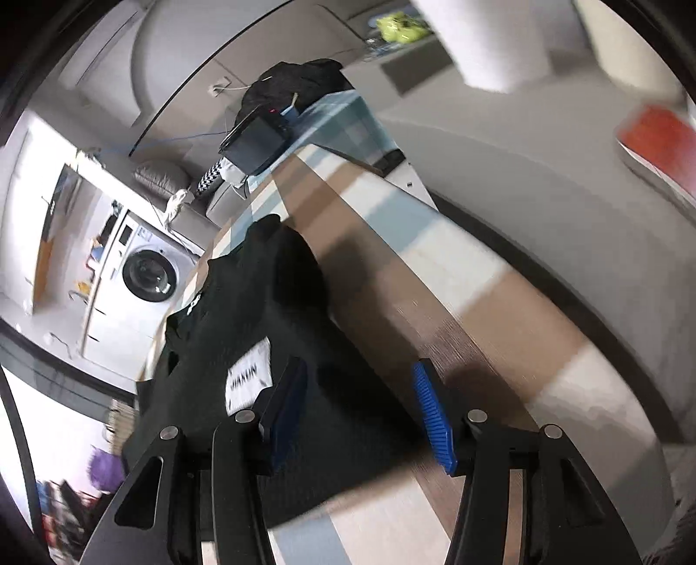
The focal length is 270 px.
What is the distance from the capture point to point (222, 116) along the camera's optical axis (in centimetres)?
190.6

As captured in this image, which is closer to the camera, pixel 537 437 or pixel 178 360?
pixel 537 437

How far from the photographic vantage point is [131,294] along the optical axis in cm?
179.7

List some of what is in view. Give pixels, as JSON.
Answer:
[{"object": "garment", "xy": [261, 304]}, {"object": "white label", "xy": [248, 378]}]

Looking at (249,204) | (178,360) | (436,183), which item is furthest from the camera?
(249,204)

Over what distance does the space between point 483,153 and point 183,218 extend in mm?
1892

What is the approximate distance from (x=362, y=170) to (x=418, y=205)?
4.77 inches

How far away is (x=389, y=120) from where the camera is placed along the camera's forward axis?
204 millimetres

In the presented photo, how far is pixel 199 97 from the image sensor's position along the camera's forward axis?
165.9 cm

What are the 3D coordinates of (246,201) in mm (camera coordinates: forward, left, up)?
(542, 252, 226)

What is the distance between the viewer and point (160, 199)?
66.48 inches

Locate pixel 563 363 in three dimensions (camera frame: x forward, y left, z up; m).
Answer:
(0.095, -0.100, -0.031)

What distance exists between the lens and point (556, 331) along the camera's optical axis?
104 millimetres

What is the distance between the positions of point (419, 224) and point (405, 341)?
0.304 ft

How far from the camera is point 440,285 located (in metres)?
0.16

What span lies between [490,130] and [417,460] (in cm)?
19.3

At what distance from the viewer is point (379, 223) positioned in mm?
223
